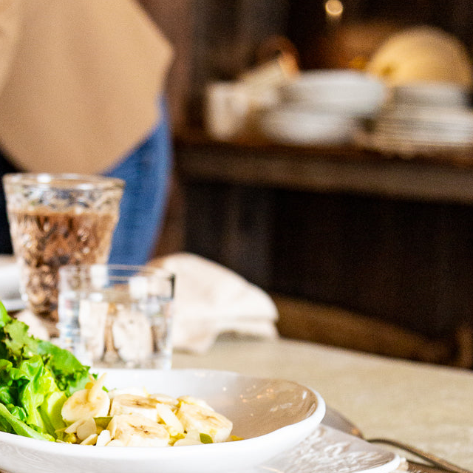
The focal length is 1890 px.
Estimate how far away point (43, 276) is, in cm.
162.0
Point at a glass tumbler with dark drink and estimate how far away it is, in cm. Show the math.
Position in the image: (58, 228)
Opposite edges: (29, 308), (80, 174)
Apparent size = √((80 − 29)² + (308 − 174)²) = 143 px
Physical size ≈ 12.3 cm
Depth = focal length × physical size ÷ apparent size = 1890 × 12.3 ÷ 143 = 162.6 cm
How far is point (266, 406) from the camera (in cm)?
122.9
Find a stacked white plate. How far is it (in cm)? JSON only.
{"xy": [436, 129], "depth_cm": 301.9}
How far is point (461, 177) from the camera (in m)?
3.001
